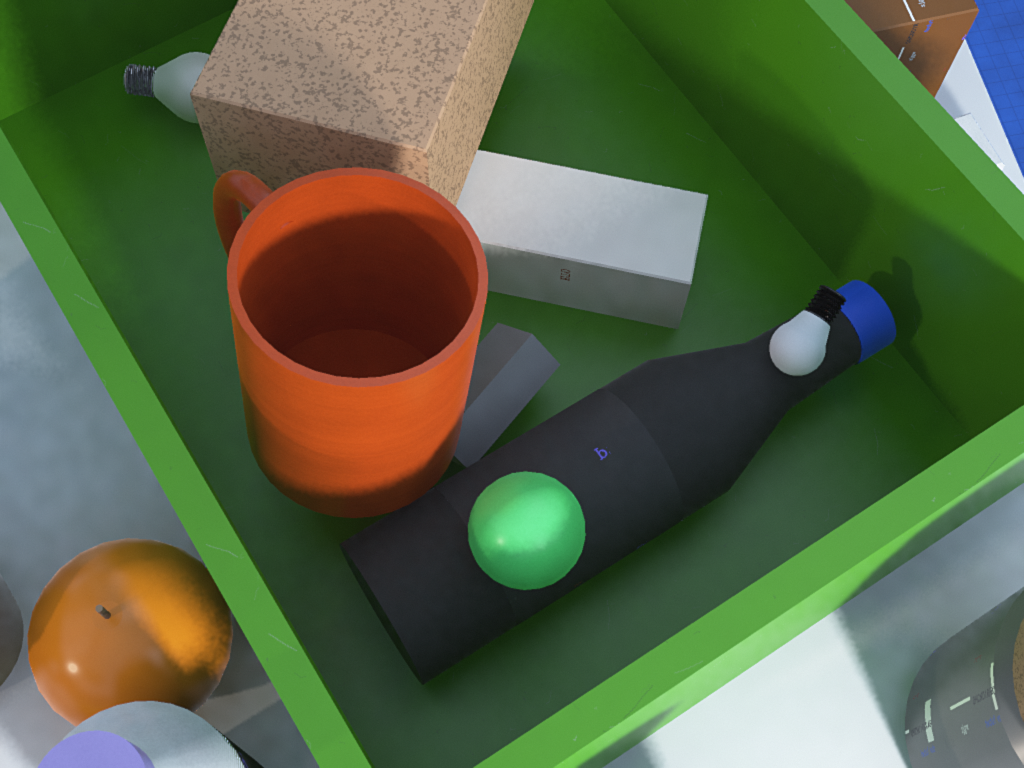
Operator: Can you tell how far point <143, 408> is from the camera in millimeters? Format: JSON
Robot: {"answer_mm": 416}
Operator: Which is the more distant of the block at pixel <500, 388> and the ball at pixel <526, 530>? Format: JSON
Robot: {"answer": "block"}
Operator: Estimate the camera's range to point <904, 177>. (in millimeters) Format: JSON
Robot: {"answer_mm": 487}
